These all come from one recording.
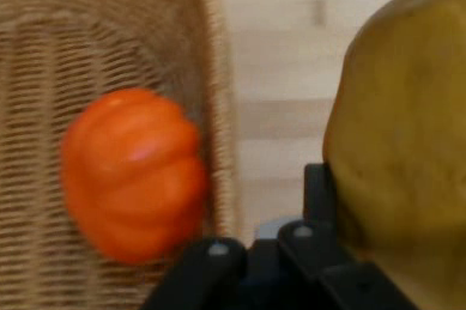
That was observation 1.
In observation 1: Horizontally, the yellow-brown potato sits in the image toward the right.
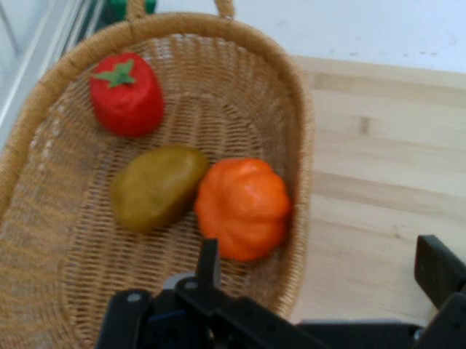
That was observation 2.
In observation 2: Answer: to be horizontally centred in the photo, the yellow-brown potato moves right.
